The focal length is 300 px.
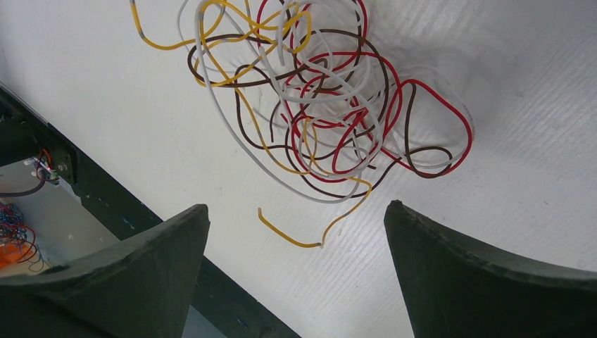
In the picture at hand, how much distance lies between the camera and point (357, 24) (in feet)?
0.593

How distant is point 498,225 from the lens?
0.190m

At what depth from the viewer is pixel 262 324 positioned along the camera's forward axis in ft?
1.259

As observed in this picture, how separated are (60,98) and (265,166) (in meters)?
0.330

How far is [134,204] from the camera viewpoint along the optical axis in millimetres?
419

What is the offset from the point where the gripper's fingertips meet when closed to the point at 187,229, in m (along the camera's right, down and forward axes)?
(-0.043, 0.005, -0.030)

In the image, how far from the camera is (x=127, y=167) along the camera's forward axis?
1.265 ft

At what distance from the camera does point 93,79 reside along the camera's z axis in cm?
34.3

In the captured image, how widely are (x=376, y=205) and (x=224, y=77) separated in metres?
0.155

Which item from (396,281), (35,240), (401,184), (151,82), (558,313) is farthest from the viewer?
(35,240)

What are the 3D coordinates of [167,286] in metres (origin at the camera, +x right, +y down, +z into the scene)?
(-0.044, 0.039, 0.101)

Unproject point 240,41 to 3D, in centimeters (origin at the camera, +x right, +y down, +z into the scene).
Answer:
(-4.4, -9.7, 22.7)

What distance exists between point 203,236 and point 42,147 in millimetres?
499

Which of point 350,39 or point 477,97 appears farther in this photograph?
point 350,39

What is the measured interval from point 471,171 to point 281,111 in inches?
5.37

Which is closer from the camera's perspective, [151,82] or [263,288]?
[151,82]

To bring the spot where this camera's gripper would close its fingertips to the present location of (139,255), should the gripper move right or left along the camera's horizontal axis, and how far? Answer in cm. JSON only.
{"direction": "left", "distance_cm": 4.3}

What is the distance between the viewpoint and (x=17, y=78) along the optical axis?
0.436 m

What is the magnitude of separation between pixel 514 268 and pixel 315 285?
9.98 inches

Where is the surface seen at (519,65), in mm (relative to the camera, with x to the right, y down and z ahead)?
(111, -54, 152)

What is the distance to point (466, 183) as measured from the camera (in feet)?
0.621

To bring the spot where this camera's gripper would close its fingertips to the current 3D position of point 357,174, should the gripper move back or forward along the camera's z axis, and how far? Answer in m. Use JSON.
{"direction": "forward", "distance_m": 0.069}

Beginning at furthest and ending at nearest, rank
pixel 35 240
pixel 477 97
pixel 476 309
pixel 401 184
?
pixel 35 240, pixel 401 184, pixel 477 97, pixel 476 309

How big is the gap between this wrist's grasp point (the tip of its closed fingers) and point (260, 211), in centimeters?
15.2

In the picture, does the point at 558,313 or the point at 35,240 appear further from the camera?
the point at 35,240

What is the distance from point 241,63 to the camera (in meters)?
0.234

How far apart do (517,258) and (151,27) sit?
0.996 ft
